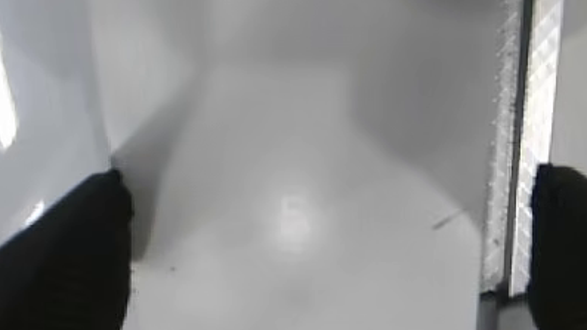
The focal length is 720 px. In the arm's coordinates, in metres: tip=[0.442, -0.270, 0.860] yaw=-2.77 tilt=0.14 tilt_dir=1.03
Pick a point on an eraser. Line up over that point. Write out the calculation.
Eraser: at (299, 133)
Spot straight below the gripper: (324, 214)
Error right in the picture ≈ -0.004 m
Error up in the picture ≈ 0.017 m
Picture right, in the arm's axes = (cos(yaw), sin(yaw)) = (cos(-2.77), sin(-2.77)) = (-0.932, -0.363)
Picture up, in the arm's axes = (-sin(yaw), cos(yaw)) = (0.363, -0.932)
Move = error right * picture right + error up * picture up = -0.004 * (-0.932, -0.363) + 0.017 * (0.363, -0.932) = (0.010, -0.014) m
Target = tip + move = (0.442, -0.270) + (0.010, -0.014) = (0.452, -0.284) m
Length of the move = sqrt(0.010^2 + (-0.014)^2) = 0.017 m
Lined up before moving (within 0.02 m)? 0.017 < 0.02, so yes
